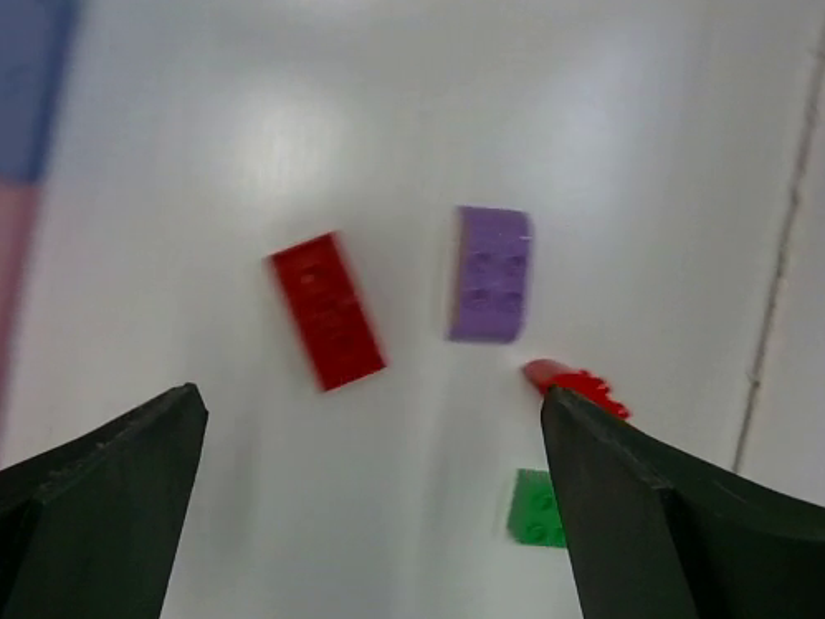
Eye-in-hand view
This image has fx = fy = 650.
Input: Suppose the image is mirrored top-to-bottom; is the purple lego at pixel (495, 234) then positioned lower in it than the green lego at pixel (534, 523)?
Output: yes
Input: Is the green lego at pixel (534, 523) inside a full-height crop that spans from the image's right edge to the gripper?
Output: yes
